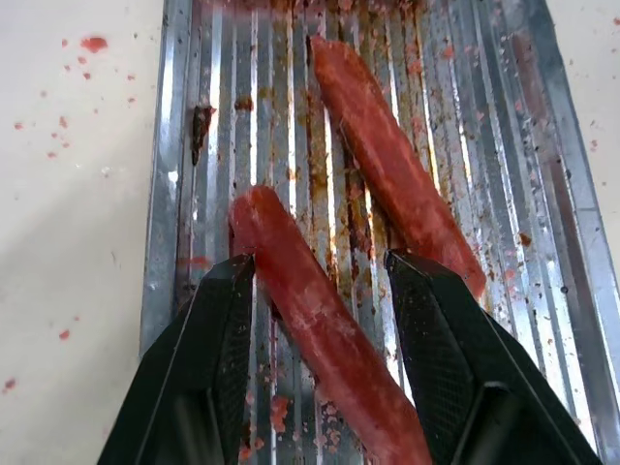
Operator: What's nearer the camera in this picture, the sausage @ (316, 325) or point (226, 18)?
Robot: the sausage @ (316, 325)
Operator: How far from the camera would you say point (333, 264) is in centimeters?
Robot: 12.7 centimetres
Operator: At what distance from the camera does point (182, 33) appear in centimeters?
Robot: 13.2 centimetres
Operator: Would you say point (277, 443) sits under 8 centimetres away from the camera? Return a boolean.
Robot: false
Operator: Tell me which of point (106, 316) and point (412, 277) sits nearer to the lens.
Robot: point (412, 277)
Operator: Estimate how far from the lens point (296, 307) is. [centimeters]
Robot: 11.0 centimetres
Operator: Find the distance between the sausage @ (316, 325) and point (226, 18). [centimeters]
Robot: 11.4 centimetres
